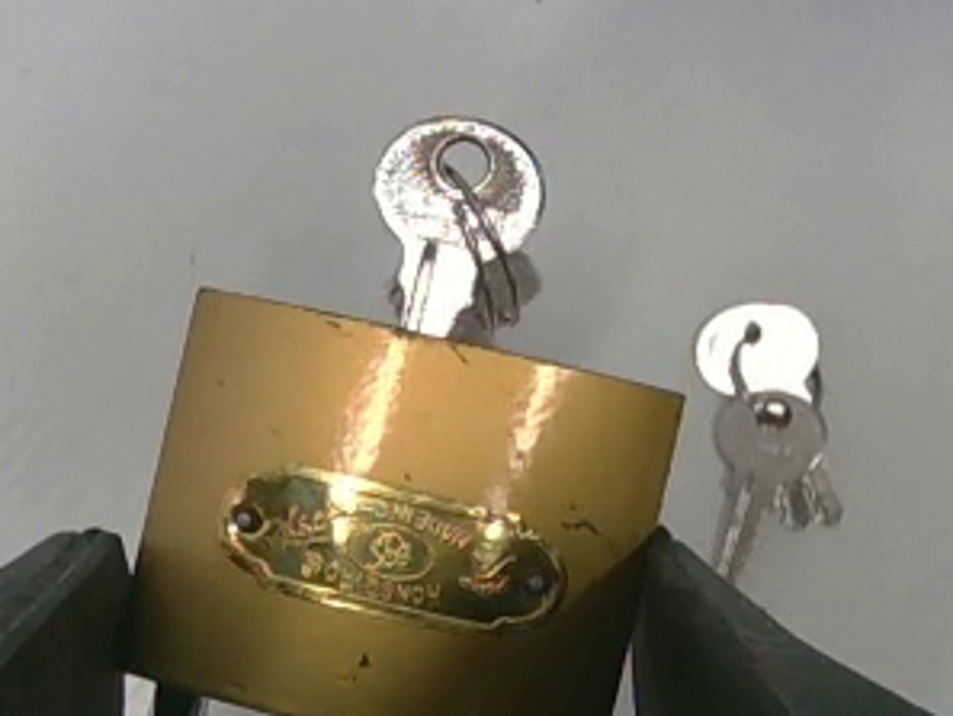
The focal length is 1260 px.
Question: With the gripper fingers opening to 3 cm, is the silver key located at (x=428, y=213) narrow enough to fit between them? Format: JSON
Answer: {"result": true}

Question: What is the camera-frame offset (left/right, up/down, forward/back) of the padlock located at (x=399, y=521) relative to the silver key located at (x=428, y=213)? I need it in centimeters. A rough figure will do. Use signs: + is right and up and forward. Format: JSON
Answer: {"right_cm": 0, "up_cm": -4, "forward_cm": -1}

